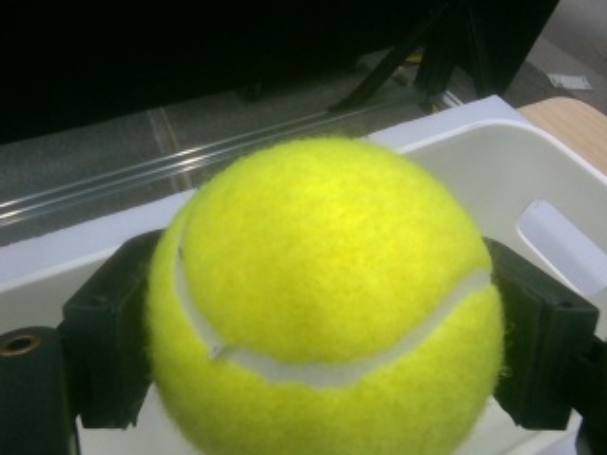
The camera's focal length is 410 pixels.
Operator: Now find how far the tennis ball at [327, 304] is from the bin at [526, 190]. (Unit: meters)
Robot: 0.151 metres.
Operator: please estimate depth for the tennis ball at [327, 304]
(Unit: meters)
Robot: 0.060 metres.
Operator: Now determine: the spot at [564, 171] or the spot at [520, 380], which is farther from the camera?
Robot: The spot at [564, 171].
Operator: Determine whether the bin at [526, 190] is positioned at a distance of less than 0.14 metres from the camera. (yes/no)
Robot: No.
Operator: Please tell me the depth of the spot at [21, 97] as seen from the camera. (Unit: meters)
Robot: 0.977 metres.
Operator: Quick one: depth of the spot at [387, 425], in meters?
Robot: 0.061 metres.
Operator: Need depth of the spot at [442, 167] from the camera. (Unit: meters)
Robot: 0.173 metres.
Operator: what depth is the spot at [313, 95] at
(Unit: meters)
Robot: 1.403 metres.
